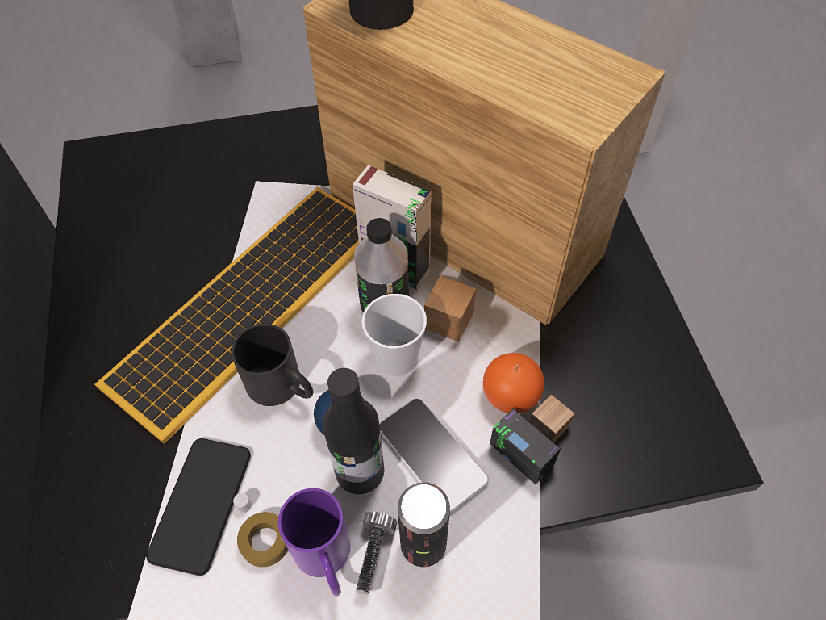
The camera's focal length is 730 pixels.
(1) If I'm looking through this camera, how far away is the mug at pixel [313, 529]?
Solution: 33.6 inches
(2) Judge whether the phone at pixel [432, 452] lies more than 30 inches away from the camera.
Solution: Yes
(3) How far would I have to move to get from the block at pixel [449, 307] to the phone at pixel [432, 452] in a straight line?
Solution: 7.4 inches
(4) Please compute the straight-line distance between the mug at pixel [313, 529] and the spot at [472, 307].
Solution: 14.0 inches
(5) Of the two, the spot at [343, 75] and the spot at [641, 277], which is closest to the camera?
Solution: The spot at [343, 75]
